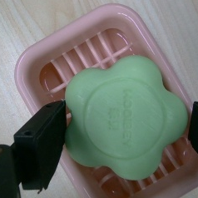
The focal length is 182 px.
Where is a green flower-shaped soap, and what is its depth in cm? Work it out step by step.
Pixel: (126, 119)
Endpoints: (125, 56), (128, 179)
Size in pixels = sqrt((128 - 125)^2 + (179 - 56)^2) = 123 px
Physical size ≈ 6.0 cm
Distance = focal length * physical size / size in pixels = 182 * 6.0 / 123 = 8.9 cm
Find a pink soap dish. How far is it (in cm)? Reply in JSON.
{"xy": [34, 61], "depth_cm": 10.5}
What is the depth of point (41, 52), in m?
0.10
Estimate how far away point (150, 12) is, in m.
0.14
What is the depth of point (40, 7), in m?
0.14
